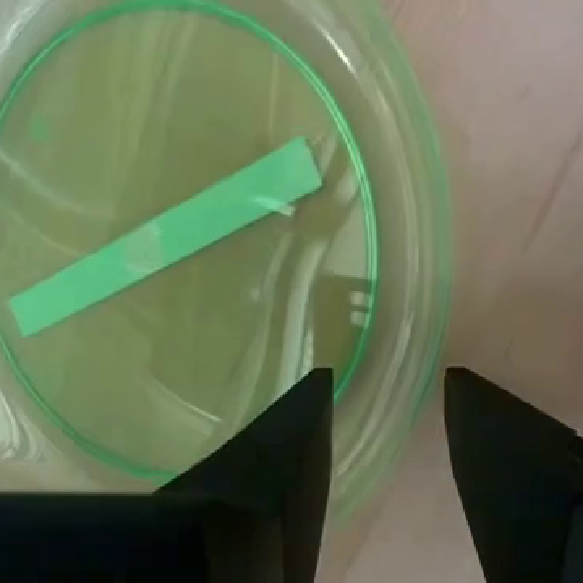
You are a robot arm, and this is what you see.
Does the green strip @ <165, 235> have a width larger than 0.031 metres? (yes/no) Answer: No.
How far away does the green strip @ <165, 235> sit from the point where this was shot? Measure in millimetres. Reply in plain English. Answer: The green strip @ <165, 235> sits 137 millimetres from the camera.
